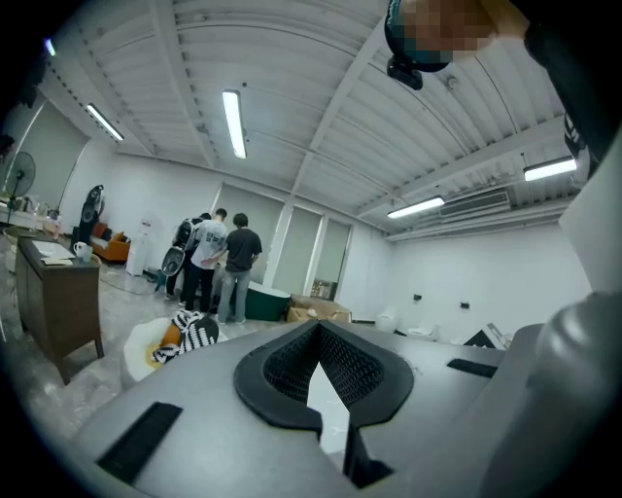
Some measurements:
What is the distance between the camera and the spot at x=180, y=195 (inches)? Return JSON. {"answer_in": 97.4}
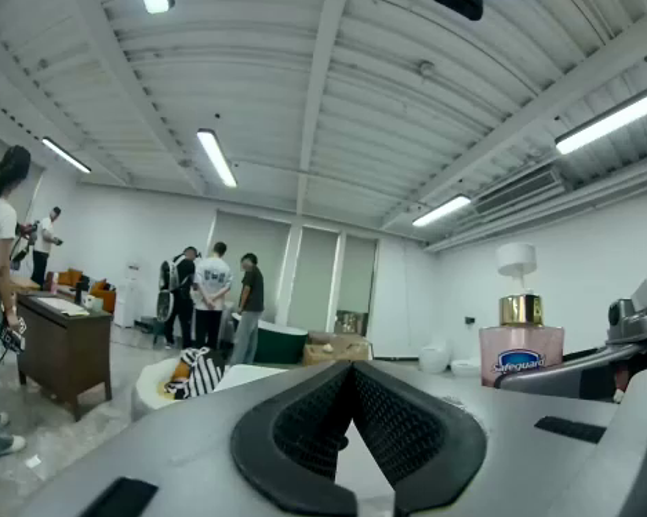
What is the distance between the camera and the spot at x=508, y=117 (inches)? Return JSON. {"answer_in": 46.6}
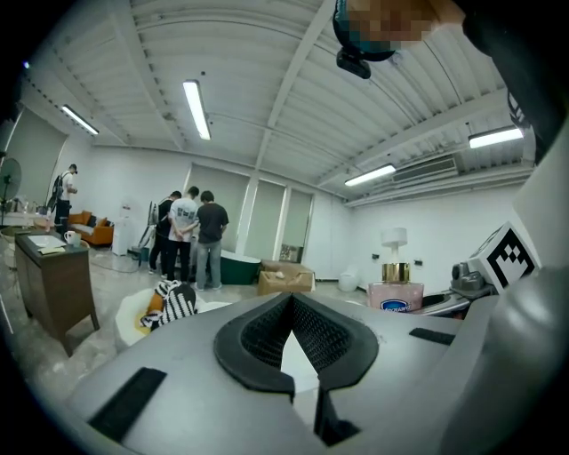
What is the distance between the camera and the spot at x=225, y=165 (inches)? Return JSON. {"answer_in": 117.4}
